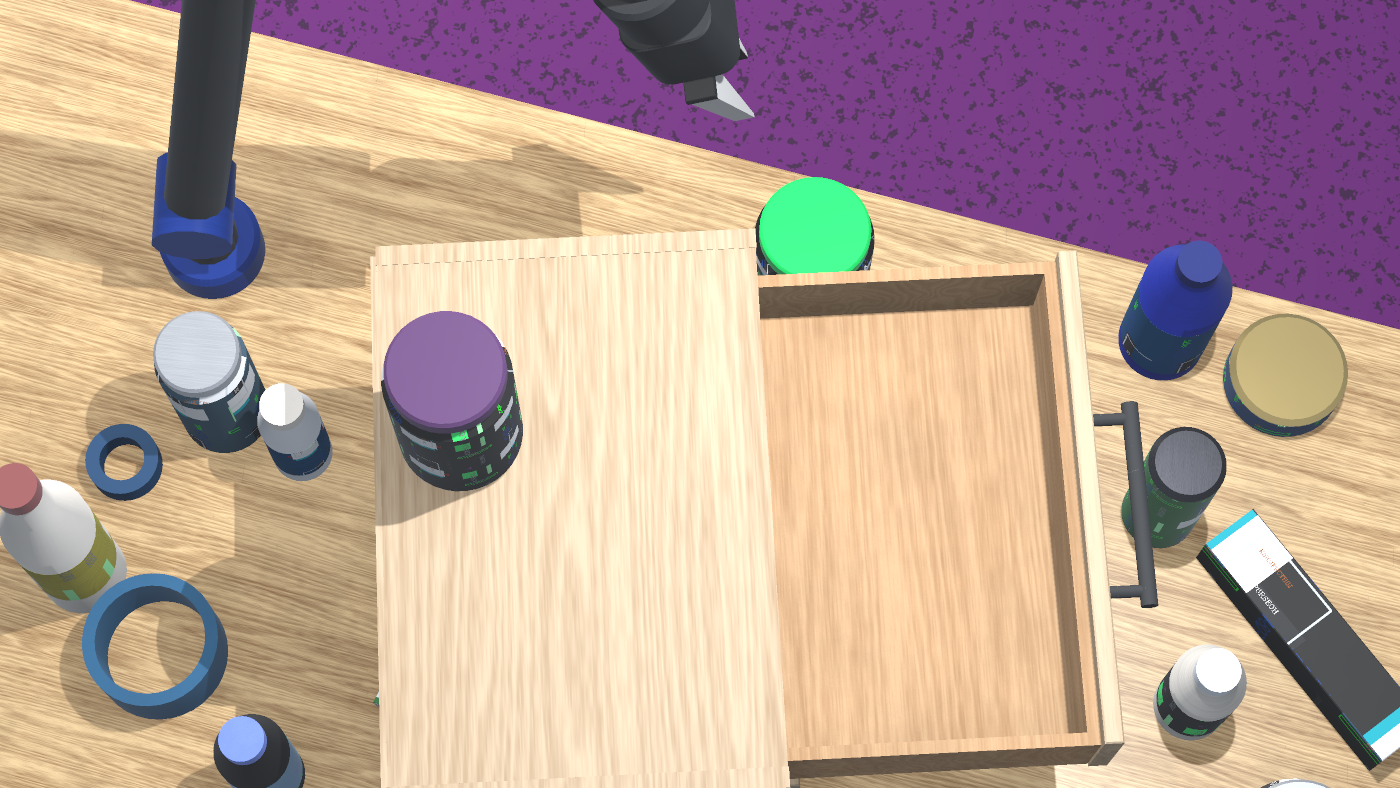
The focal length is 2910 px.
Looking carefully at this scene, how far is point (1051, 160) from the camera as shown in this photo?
3.03 meters

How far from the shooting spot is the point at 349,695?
204.3 cm

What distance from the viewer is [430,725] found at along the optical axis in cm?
173.8

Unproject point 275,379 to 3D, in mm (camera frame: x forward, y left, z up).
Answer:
(2112, 308, 11)

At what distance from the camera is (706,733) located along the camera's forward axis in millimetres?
1738

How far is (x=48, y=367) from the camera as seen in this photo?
2113mm

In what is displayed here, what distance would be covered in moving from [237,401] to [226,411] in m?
0.01

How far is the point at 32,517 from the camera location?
73.69 inches

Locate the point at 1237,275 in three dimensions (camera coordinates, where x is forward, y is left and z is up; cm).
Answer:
(299.0, -55.3, 12.2)

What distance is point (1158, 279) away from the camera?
2.00 m

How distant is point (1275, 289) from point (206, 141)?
143.5cm

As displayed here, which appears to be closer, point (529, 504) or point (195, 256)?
point (529, 504)

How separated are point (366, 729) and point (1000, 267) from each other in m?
0.56

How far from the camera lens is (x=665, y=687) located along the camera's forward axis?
174.6cm

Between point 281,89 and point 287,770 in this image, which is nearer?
point 287,770

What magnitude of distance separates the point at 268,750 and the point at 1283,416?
75.0cm

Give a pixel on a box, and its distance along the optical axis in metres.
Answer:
(1307, 636), 2.019 metres

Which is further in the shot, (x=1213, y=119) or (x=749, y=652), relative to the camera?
(x=1213, y=119)
